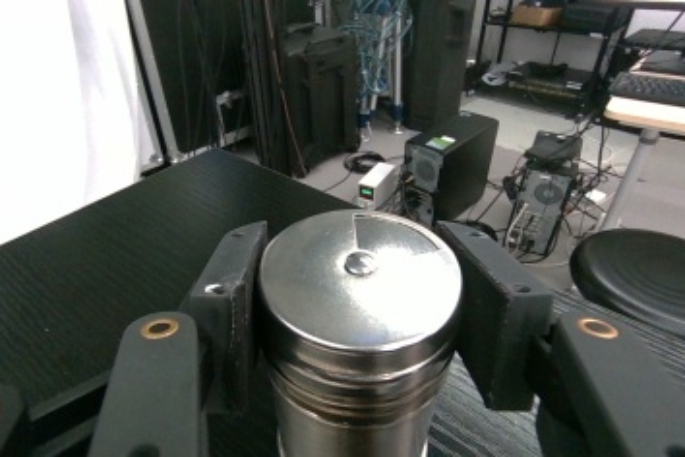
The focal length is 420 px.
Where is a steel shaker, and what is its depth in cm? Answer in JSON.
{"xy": [358, 320], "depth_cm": 7.1}
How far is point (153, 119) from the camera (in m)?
1.807
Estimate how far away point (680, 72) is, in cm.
107.2
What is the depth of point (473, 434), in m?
0.135
